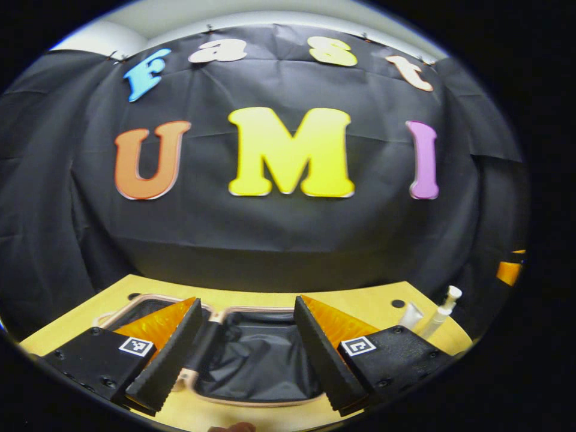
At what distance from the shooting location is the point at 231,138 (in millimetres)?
436

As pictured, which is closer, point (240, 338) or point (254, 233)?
point (240, 338)

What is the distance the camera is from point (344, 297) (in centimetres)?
51.8

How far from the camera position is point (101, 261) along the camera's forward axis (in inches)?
17.45

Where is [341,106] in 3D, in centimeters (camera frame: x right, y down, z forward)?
(16.5, -34.0, 43.3)

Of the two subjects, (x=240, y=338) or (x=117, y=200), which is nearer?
(x=240, y=338)

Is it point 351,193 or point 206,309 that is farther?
point 351,193

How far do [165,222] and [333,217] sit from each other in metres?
0.47

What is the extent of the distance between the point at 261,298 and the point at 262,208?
0.967 ft

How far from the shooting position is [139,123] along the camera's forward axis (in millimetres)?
398

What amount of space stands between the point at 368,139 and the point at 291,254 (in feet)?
1.36

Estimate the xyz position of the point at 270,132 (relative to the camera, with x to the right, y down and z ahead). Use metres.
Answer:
(-0.037, -0.239, 0.439)

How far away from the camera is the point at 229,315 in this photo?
35.7 cm

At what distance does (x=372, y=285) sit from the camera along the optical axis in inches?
22.13

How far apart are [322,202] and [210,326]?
413 mm

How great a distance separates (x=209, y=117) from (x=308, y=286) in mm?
620

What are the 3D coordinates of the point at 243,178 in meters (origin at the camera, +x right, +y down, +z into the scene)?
(-0.110, -0.107, 0.457)

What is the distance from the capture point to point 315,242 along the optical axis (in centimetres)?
50.3

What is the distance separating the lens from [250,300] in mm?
488

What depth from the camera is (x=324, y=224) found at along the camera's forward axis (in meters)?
0.49

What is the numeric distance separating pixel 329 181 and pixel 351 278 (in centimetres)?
33.4
